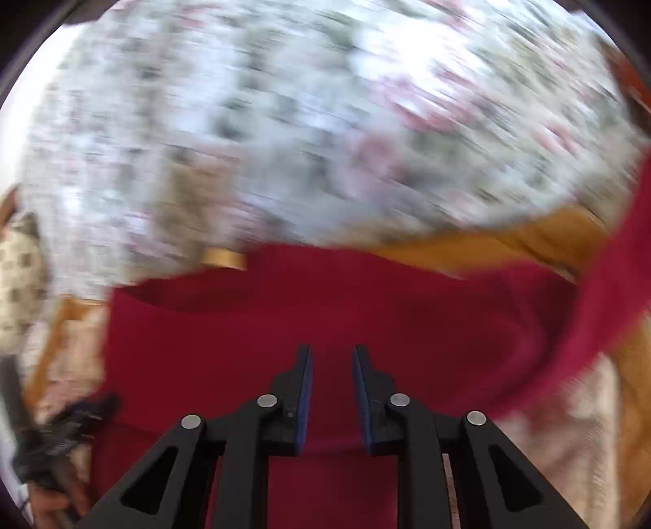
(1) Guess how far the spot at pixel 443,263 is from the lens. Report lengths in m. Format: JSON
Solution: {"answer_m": 0.214}
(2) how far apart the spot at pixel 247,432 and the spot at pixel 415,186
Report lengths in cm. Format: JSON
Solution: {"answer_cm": 20.1}
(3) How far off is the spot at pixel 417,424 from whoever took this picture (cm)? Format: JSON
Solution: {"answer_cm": 6.3}
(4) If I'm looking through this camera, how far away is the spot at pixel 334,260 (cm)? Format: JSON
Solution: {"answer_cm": 22.6}
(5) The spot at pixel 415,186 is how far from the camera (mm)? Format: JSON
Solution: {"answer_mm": 186}
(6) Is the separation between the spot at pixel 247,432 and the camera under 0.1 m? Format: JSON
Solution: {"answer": true}
